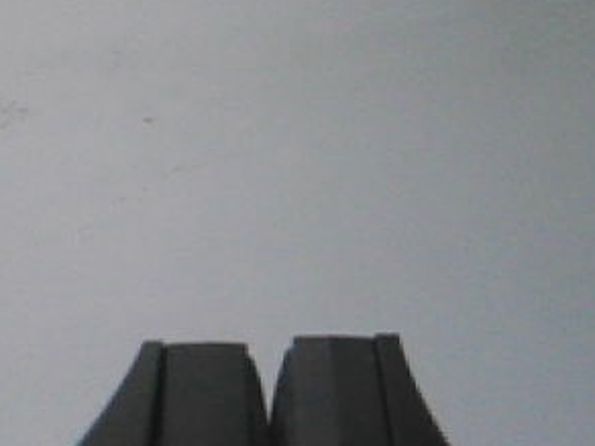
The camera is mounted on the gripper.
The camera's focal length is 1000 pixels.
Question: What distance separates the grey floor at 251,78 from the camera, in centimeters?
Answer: 203.3 centimeters.

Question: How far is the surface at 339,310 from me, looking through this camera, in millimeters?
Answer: 1442 millimeters.

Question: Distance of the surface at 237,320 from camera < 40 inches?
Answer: No.

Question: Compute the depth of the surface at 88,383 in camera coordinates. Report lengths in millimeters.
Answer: 1330 millimeters.

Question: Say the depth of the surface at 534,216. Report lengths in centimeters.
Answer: 162.1 centimeters.

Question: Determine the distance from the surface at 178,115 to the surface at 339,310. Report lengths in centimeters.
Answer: 64.5 centimeters.

